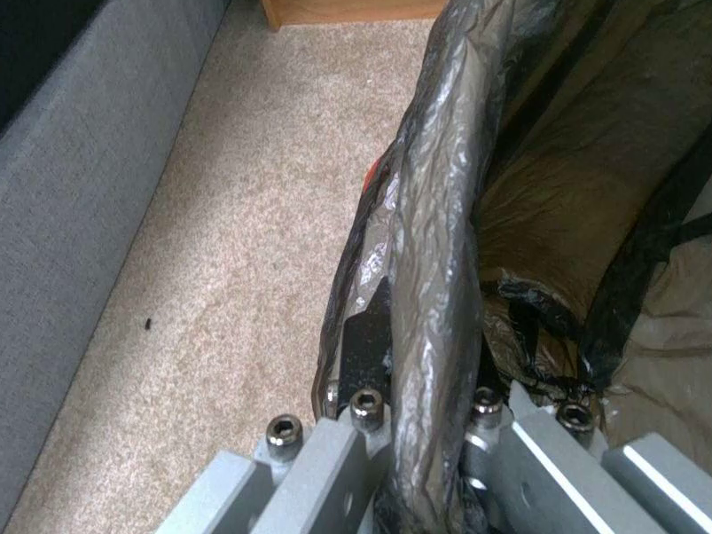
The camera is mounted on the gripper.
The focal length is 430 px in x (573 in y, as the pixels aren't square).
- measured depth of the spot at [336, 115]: 0.689m
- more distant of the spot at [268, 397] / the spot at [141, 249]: The spot at [141, 249]
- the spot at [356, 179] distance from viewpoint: 0.622m
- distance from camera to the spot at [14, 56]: 0.473m
